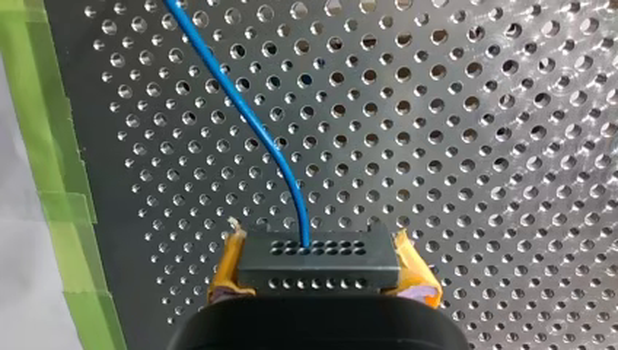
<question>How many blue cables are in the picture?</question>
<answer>One blue cable.</answer>
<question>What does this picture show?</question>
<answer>A blue cable runs to a dark block with rows of holes, held between yellow-orange gripper tips above a perforated metal surface with green tape along its left side.</answer>
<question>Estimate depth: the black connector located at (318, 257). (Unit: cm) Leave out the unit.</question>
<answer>11.4</answer>
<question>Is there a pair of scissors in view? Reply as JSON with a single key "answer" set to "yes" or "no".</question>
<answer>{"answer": "no"}</answer>
